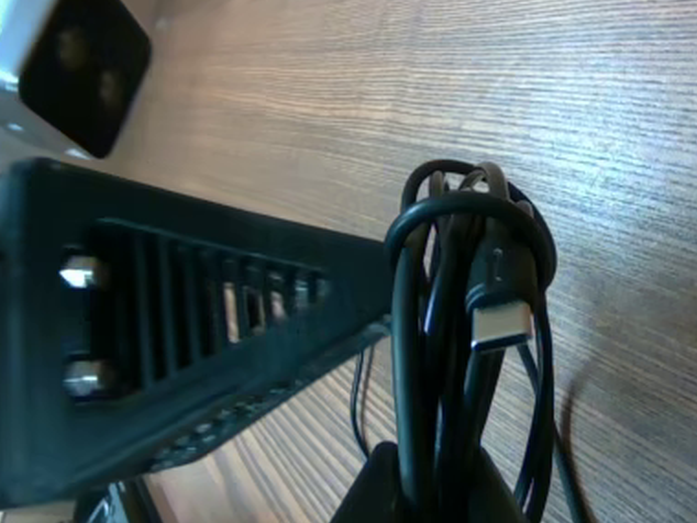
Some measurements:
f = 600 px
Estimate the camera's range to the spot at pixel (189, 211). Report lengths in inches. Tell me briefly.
The distance between the lens and the spot at pixel (189, 211) is 5 inches.
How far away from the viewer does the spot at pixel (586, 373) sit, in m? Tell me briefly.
The camera sees the spot at pixel (586, 373) at a depth of 0.20 metres.
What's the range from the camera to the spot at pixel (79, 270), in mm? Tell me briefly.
In camera coordinates, the spot at pixel (79, 270) has a depth of 125 millimetres.
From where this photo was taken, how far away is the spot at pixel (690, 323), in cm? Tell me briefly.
The spot at pixel (690, 323) appears at a camera distance of 17 centimetres.
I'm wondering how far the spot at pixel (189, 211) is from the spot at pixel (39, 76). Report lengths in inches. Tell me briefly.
The spot at pixel (39, 76) and the spot at pixel (189, 211) are 2 inches apart.
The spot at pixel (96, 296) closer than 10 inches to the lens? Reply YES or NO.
YES.
